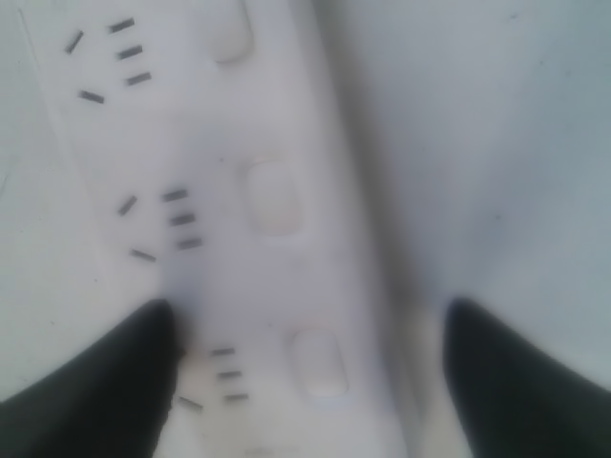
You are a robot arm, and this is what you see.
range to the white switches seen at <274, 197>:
11.1 centimeters
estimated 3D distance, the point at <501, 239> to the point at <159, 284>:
9.0 centimeters
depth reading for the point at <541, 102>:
11.5 centimeters
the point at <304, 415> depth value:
11.9 centimeters
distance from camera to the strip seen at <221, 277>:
11.7 centimeters
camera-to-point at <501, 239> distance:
12.3 centimeters
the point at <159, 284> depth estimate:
12.2 centimeters
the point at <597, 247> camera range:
11.7 centimeters
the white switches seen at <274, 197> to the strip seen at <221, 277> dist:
2.5 centimeters
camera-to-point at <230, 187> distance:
11.2 centimeters
